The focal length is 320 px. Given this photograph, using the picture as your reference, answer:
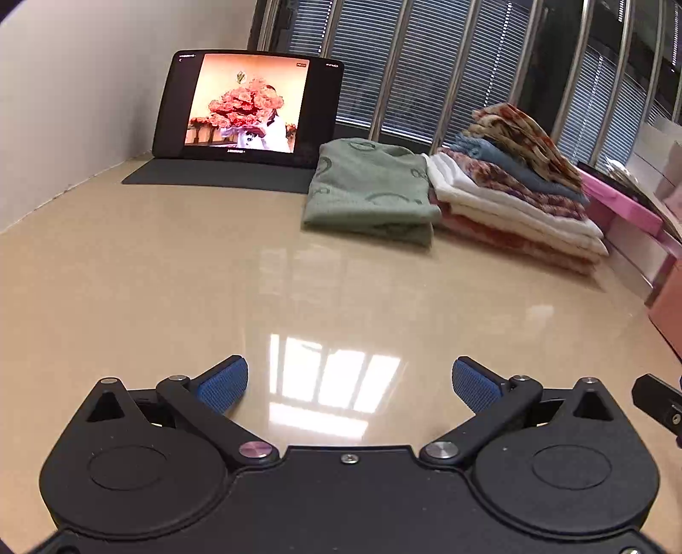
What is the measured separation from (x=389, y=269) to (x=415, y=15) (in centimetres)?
57.1

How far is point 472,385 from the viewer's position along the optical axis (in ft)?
0.368

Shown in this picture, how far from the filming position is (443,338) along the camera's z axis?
8.36 inches

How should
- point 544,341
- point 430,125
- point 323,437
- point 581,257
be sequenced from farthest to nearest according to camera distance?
point 430,125, point 581,257, point 544,341, point 323,437

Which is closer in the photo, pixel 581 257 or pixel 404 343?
pixel 404 343

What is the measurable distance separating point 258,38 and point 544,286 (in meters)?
0.708

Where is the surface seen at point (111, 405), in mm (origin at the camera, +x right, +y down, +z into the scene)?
(-73, 38, 72)

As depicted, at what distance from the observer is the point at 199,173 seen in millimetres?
382

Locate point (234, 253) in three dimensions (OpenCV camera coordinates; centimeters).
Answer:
(-9.3, -2.3, 24.6)

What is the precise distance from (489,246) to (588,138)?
1.837ft

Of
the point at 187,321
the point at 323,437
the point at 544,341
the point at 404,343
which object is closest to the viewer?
the point at 323,437

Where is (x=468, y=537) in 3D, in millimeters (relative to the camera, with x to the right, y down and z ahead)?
(20, 42, 37)

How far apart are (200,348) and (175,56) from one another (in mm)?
498

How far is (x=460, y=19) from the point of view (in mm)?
455

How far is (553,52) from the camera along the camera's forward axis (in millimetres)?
472

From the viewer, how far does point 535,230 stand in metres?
0.351

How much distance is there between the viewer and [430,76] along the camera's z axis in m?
0.543

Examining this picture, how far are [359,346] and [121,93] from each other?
1.612 feet

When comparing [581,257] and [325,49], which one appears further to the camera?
[325,49]

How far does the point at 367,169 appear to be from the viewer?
0.382 meters

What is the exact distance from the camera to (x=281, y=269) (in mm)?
240

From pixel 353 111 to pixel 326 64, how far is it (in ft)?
0.629

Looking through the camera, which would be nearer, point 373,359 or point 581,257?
point 373,359
